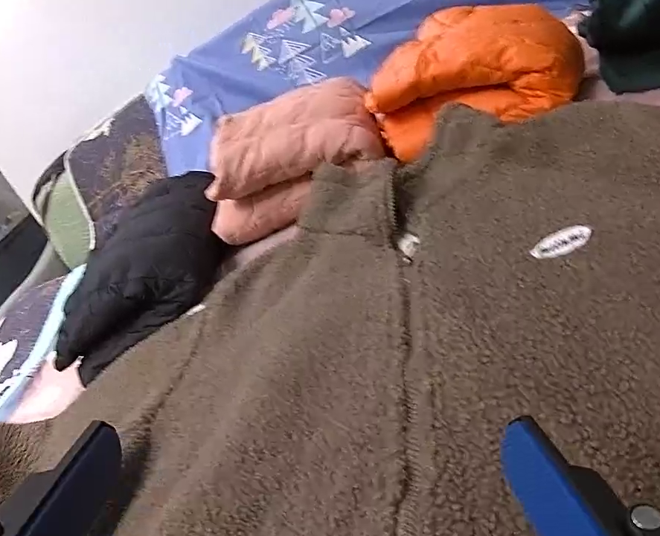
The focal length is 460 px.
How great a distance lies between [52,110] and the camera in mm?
1602

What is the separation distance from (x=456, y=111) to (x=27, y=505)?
45.8cm

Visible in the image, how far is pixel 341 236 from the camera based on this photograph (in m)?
0.419

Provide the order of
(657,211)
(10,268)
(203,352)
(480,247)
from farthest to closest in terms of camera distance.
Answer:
(10,268), (203,352), (480,247), (657,211)

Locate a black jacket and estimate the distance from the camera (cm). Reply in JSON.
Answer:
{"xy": [142, 285], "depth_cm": 49.9}

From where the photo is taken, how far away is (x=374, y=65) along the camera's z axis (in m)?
1.227

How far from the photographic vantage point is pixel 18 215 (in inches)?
129.75

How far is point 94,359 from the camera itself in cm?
52.6

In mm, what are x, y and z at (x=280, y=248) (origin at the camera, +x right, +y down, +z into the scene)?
(-51, -20, 475)

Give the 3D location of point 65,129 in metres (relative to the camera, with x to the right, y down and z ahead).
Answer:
(-1.101, -0.599, 1.637)

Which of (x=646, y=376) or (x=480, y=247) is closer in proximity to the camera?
(x=646, y=376)

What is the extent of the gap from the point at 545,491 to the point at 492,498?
0.097 m

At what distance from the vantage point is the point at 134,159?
58.54 inches

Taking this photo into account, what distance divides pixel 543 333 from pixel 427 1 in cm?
124.1

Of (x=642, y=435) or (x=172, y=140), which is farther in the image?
(x=172, y=140)

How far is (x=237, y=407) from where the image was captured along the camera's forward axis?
0.301 metres

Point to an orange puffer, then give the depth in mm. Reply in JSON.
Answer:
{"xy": [477, 68], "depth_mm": 436}

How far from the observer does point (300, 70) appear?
128.5cm

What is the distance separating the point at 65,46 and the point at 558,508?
6.579 feet

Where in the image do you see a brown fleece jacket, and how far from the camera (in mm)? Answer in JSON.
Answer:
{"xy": [469, 366], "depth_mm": 234}
